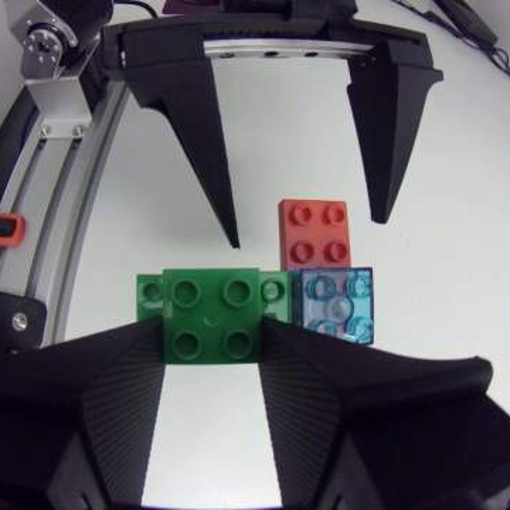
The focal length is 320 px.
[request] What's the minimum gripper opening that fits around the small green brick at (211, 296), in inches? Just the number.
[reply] 1.2
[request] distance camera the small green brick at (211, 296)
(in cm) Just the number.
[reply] 10.3
